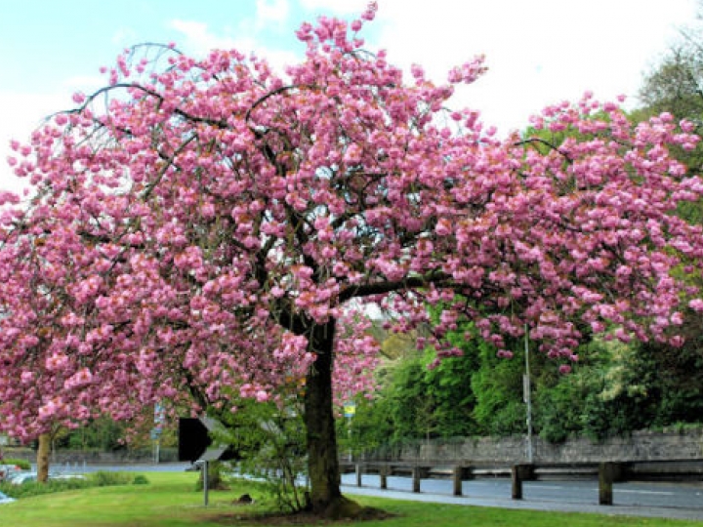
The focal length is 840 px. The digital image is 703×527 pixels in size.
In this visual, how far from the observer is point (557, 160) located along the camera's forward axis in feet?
50.0

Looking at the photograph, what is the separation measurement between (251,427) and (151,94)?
6251mm

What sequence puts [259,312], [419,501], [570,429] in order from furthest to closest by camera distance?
[570,429]
[419,501]
[259,312]

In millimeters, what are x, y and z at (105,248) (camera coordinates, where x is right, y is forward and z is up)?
(-3555, 12124, 219)

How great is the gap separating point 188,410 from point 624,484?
13.7 m

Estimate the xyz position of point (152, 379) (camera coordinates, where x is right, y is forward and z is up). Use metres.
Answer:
(-3.75, 15.81, -2.18)

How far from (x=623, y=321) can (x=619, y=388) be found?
2271 centimetres

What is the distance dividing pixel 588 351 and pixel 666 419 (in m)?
6.64

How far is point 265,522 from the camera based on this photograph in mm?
15153

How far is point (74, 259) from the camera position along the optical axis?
12581mm

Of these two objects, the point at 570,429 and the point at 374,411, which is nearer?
the point at 374,411

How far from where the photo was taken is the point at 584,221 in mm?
13807

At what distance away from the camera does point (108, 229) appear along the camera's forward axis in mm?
14098

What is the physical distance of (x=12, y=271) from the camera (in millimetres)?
13308

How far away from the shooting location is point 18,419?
13.7 meters

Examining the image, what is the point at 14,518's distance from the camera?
62.1 ft

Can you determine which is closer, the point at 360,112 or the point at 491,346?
the point at 360,112

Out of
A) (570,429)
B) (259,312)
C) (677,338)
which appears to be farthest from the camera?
(570,429)

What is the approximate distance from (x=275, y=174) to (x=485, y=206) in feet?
11.5

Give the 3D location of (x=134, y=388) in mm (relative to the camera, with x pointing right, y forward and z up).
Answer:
(-4254, 16408, -2456)

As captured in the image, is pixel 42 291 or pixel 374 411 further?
pixel 374 411

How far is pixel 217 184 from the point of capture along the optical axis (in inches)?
542

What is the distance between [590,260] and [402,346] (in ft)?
218
